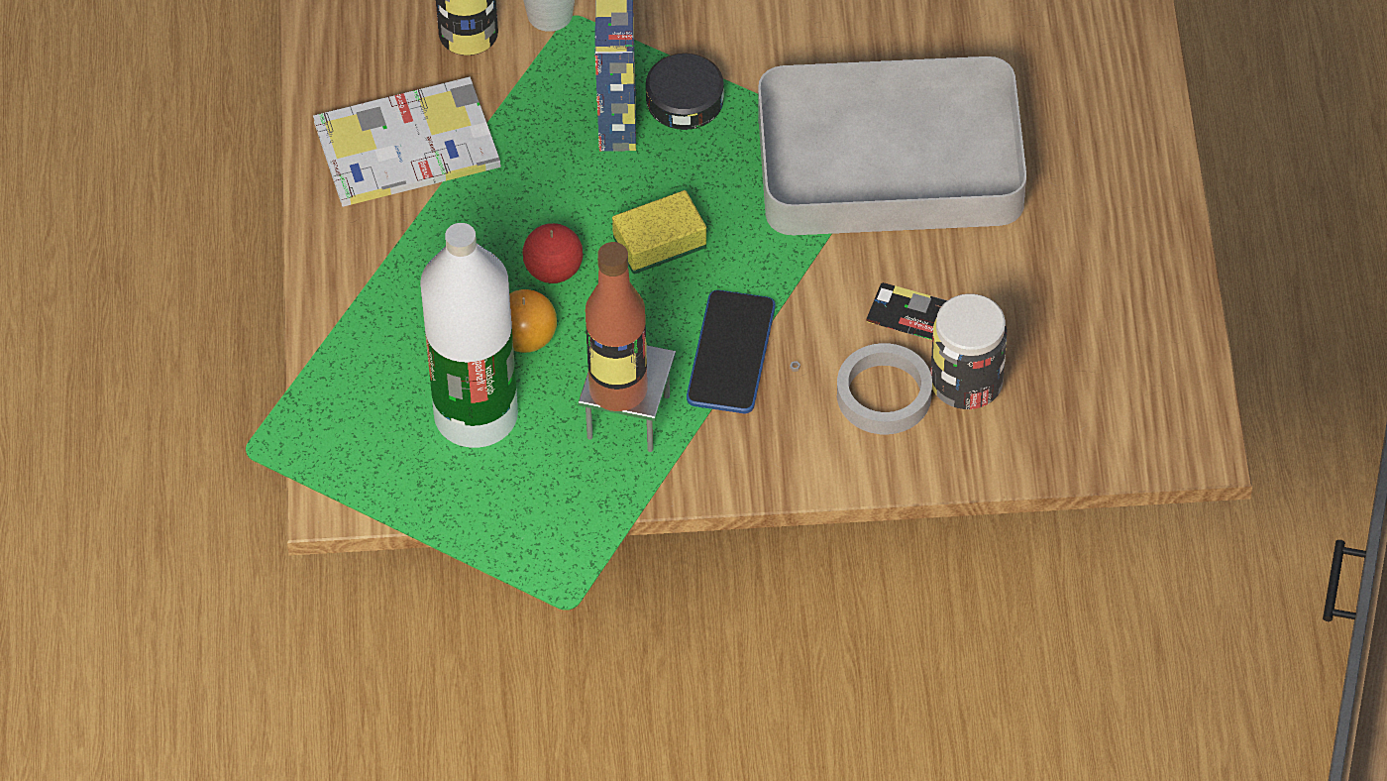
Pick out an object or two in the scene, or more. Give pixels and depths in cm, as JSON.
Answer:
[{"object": "sponge", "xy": [660, 231], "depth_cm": 480.9}, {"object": "card", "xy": [905, 310], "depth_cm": 479.5}]

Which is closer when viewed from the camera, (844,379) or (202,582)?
(844,379)

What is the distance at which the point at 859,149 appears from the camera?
4.91 m

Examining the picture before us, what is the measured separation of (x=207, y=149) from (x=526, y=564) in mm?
1348

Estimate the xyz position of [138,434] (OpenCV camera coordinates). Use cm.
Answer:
(-67.9, 5.4, 554.4)

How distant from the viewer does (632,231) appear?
4.81m

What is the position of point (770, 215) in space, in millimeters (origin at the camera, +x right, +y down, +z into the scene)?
(82, -187, 4844)

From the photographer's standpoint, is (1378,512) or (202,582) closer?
(1378,512)

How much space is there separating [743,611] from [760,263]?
2.257 feet

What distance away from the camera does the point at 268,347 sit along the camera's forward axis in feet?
18.42

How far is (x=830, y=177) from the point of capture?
489.1cm

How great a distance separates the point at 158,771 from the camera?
527.5 centimetres

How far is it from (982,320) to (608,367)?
1.290 ft

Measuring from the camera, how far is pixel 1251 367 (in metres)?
5.58

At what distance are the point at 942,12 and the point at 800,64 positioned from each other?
0.20 metres

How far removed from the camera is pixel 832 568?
213.56 inches

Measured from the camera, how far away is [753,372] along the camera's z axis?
4741 millimetres

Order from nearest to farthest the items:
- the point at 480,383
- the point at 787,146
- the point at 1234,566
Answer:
the point at 480,383 < the point at 787,146 < the point at 1234,566
